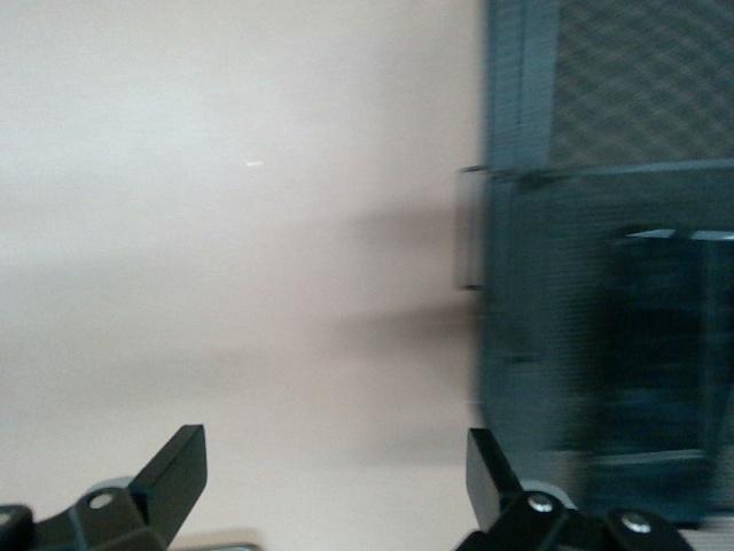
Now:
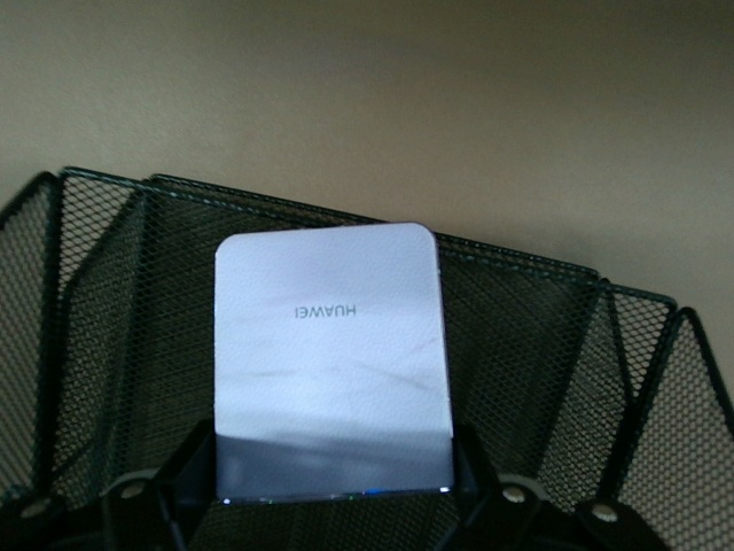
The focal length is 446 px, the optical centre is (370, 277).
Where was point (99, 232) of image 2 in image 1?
out of view
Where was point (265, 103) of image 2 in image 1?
out of view
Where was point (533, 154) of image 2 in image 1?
out of view
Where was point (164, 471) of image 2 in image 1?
on the gripper
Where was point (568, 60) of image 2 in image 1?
out of view
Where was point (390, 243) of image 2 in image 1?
out of view
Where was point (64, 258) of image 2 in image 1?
out of view
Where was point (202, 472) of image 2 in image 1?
on the gripper
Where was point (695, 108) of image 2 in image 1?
out of view
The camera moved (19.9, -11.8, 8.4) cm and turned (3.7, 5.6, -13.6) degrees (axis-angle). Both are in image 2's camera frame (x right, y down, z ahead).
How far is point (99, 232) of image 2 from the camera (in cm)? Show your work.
In image 1: out of view, so can't triangulate
Depth ≈ 19.2 cm
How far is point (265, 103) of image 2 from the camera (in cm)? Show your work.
In image 1: out of view, so can't triangulate
Depth ≈ 22.2 cm
